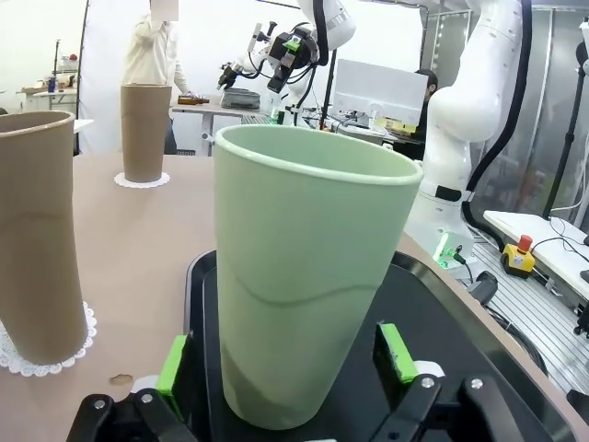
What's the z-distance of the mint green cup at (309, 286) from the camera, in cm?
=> 11 centimetres
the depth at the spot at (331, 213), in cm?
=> 10 centimetres
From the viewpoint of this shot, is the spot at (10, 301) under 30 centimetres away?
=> yes
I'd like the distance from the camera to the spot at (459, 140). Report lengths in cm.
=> 59 centimetres
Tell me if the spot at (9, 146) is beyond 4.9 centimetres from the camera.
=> yes
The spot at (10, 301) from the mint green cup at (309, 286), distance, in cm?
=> 17 centimetres
